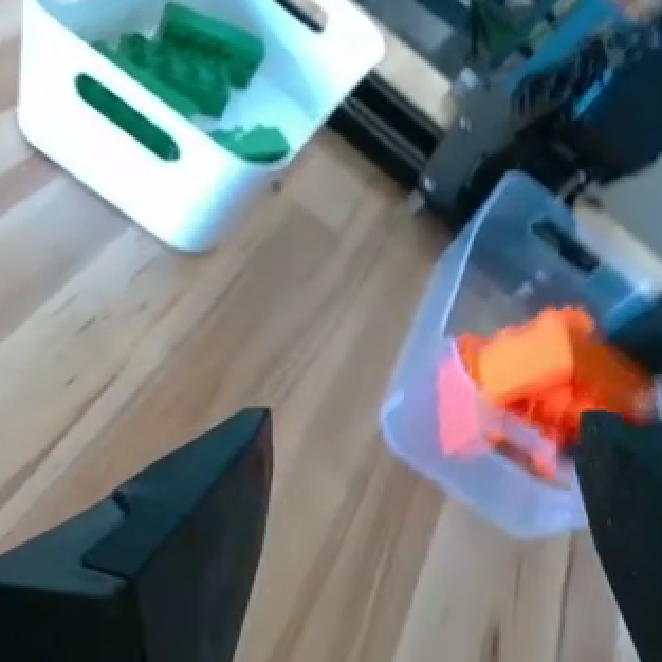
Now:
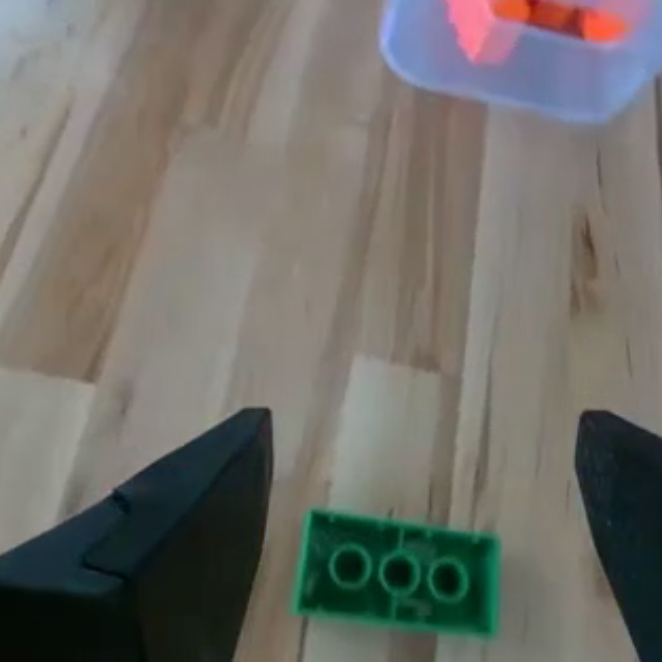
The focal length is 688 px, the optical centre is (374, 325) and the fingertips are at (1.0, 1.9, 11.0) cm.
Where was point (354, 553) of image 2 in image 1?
out of view
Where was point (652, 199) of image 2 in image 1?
[551, 630]
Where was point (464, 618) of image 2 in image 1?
out of view
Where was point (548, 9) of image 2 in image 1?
[512, 449]
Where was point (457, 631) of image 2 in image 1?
out of view
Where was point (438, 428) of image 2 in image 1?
out of view
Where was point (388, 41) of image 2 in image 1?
[387, 414]
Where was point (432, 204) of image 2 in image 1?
[381, 570]
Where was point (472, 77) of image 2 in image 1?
[443, 467]
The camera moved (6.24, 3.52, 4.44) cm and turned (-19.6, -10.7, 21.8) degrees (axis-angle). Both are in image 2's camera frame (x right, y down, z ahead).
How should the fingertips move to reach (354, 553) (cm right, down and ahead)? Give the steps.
Same point in image 1: out of view, so can't triangulate
Depth ≈ 21.9 cm
Right of the camera = (x - centre x) × depth / focal length = (354 - 374) × 21.9 / 688 = -0.6 cm
Down from the camera = (y - centre y) × depth / focal length = (553 - 325) × 21.9 / 688 = 7.3 cm
From the fingertips = (right, down, depth) - fingertips = (-0.6, 7.3, 21.9) - (1.0, 1.9, 11.0) = (-1.6, 5.4, 10.9) cm
If I closed now, would that point be between the fingertips? no
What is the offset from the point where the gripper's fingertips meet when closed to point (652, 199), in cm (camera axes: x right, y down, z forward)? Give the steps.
Same point in image 1: (551, 630)
Lens distortion: small
Without the rotation = (551, 630) rotated by (19.6, 10.7, -21.8) degrees = (737, 284)
Parallax in x = 737 - 652 = 85 px
Pixels from centre = 737 - 374 = 363 px
Depth = (focal length × move right - pixels from centre × move ahead) / parallax = (688 × 6.24 - 363 × 4.44) / 85 = (4293.12 - 1611.72) / 85 = 2681.4 / 85 = 31.5 cm
Right of the camera = (x - centre x) × depth / focal length = (652 - 374) × 31.5 / 688 = 12.7 cm
Down from the camera = (y - centre y) × depth / focal length = (199 - 325) × 31.5 / 688 = -5.8 cm
From the fingertips = (right, down, depth) - fingertips = (12.7, -5.8, 31.5) - (1.0, 1.9, 11.0) = (11.7, -7.7, 20.5) cm
If I closed now, would that point be between the fingertips? no
